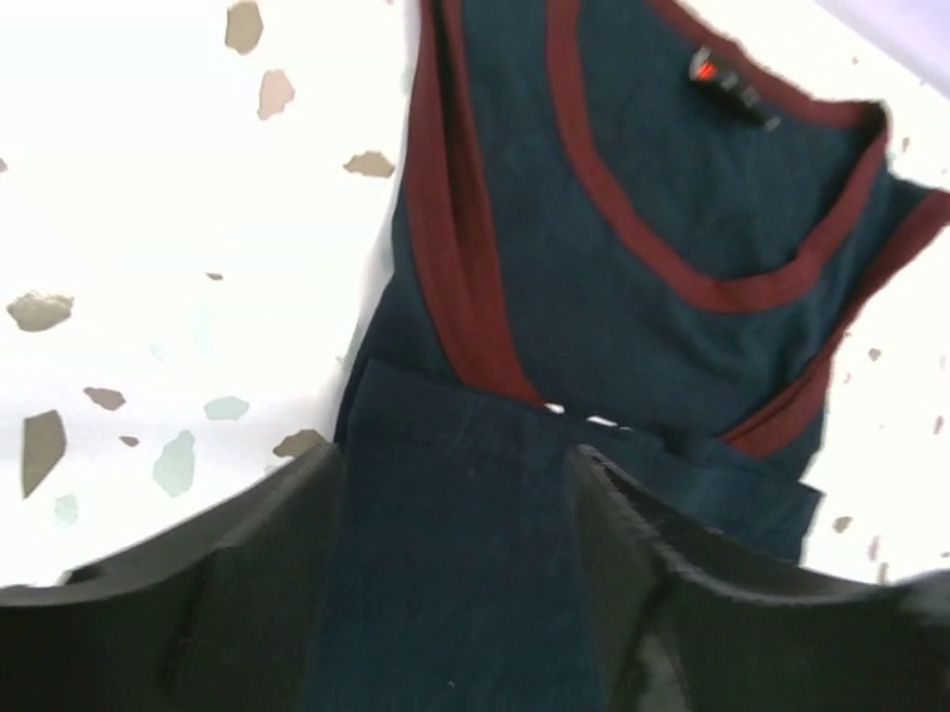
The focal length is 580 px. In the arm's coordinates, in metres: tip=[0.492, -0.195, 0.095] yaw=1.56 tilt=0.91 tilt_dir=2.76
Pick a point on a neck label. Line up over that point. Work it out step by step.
Neck label: at (728, 82)
Spot straight below the gripper: (376, 422)
Offset right in the picture ≈ 0.172 m
Offset up in the picture ≈ 0.158 m
Picture right, in the arm's axes = (cos(yaw), sin(yaw)) = (cos(1.56), sin(1.56)) = (0.011, 1.000)
Picture up, in the arm's axes = (-sin(yaw), cos(yaw)) = (-1.000, 0.011)
Move = offset right × picture right + offset up × picture up = 0.172 × (0.011, 1.000) + 0.158 × (-1.000, 0.011) = (-0.156, 0.174) m
Goal = tip + move = (0.492, -0.195) + (-0.156, 0.174) = (0.336, -0.021) m
Distance to move = √((-0.156)² + 0.174²) = 0.234 m
Lined up to begin with (within 0.02 m)? 0.234 ≥ 0.02, so no
